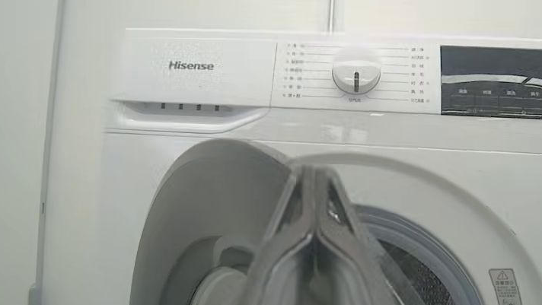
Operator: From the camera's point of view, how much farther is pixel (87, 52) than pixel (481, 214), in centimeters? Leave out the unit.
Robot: 66.9
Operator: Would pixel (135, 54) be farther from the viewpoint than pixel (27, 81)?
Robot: no
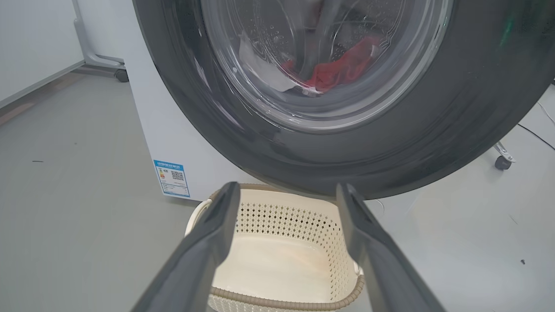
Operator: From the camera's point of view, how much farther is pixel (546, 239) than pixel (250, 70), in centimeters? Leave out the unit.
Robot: 22.4
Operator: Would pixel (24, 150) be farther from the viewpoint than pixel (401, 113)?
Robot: yes
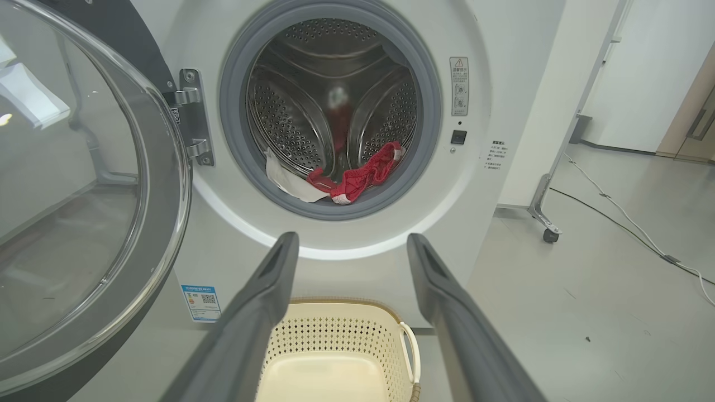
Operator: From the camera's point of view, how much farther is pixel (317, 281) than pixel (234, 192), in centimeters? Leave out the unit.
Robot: 7.3
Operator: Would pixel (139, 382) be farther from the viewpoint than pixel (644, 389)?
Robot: no
